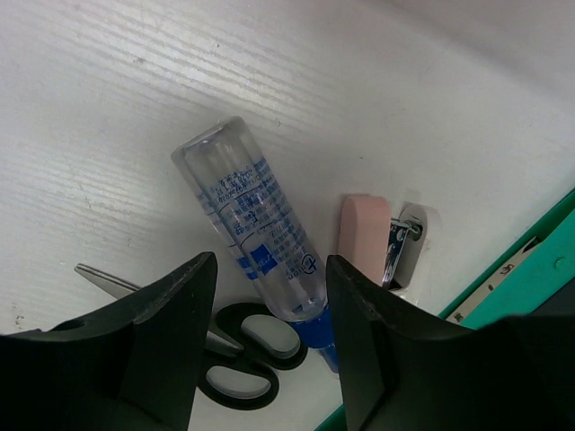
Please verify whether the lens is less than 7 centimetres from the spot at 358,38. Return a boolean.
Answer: False
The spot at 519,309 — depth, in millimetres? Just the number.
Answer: 195
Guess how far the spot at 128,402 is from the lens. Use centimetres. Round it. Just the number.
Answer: 7
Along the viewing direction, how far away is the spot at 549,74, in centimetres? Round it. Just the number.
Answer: 17
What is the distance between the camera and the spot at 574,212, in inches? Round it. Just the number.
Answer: 7
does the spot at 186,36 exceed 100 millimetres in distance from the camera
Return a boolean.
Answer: True
